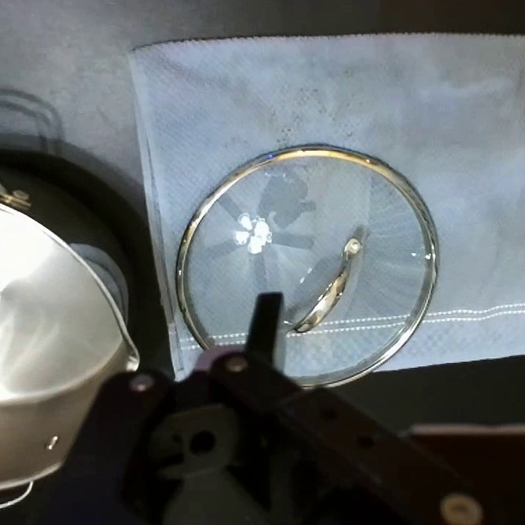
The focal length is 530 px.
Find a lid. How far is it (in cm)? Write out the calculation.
Pixel: (300, 274)
Endpoints: (193, 216), (429, 306)
Size in the image = √((429 - 193)² + (306 - 216)²) = 253 px
True size ≈ 25.4 cm
Depth = focal length · true size / size in the image = 530 · 25.4 / 253 = 53.2 cm
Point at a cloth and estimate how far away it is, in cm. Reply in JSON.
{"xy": [489, 176], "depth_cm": 51.9}
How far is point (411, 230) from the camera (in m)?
0.527
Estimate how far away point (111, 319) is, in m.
0.486
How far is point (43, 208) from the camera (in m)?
0.390
